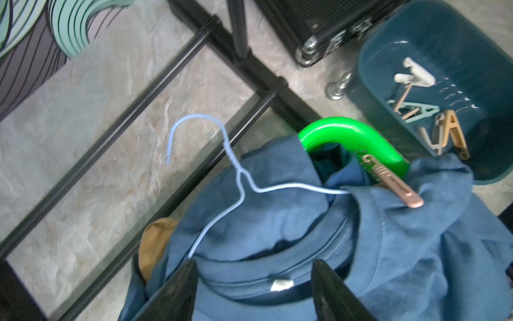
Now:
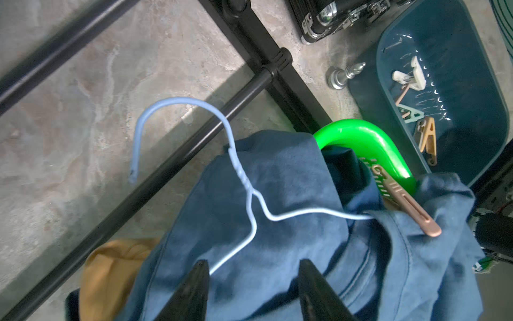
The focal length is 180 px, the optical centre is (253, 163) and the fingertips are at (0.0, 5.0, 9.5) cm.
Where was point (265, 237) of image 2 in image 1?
[252, 203]
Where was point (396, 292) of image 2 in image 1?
[371, 254]
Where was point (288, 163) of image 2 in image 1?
[276, 155]
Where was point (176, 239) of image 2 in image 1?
[194, 206]
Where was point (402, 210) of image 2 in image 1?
[387, 189]
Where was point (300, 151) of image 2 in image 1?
[285, 146]
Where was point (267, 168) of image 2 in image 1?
[261, 160]
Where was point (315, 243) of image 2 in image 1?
[291, 208]
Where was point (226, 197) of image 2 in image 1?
[231, 183]
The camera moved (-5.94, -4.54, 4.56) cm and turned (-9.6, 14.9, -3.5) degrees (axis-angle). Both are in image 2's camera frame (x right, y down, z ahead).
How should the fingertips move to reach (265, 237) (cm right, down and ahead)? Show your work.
Same point in image 1: (252, 203)
Lens distortion: small
Without the rotation = (252, 203) rotated by (9.6, -14.9, 3.5) degrees = (203, 171)
Disparity in y = 171 - 237 = -66 px
Pixels from centre = 171 - 163 = 8 px
Depth = (focal length * move down - pixels from centre * move ahead) / disparity = (180 * (-4.54) - 8 * 4.56) / (-66) = (-817.2 - 36.48) / (-66) = -853.68 / (-66) = 12.9 cm
Right of the camera: about 0.9 cm
Down from the camera: about 5.0 cm
Offset = (right, down, depth) - fingertips = (0.9, 5.0, 12.9) - (0.0, 5.0, 9.5) = (0.9, 0.0, 3.4) cm
If I closed now, would that point be between the fingertips? no
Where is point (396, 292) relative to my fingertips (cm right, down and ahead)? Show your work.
Same point in image 1: (371, 254)
Lens distortion: small
Without the rotation = (371, 254) rotated by (9.6, -14.9, 3.5) degrees = (304, 215)
Disparity in x = 304 - 396 = -92 px
Pixels from centre = 304 - 253 = 51 px
Depth = (focal length * move right - pixels from centre * move ahead) / disparity = (180 * (-5.94) - 51 * 4.56) / (-92) = (-1069.2 - 232.56) / (-92) = -1301.76 / (-92) = 14.1 cm
Right of the camera: about 11.3 cm
Down from the camera: about 9.5 cm
Offset = (right, down, depth) - fingertips = (11.3, 9.5, 14.1) - (0.0, 5.0, 9.5) = (11.3, 4.5, 4.6) cm
If I closed now, would that point be between the fingertips? no
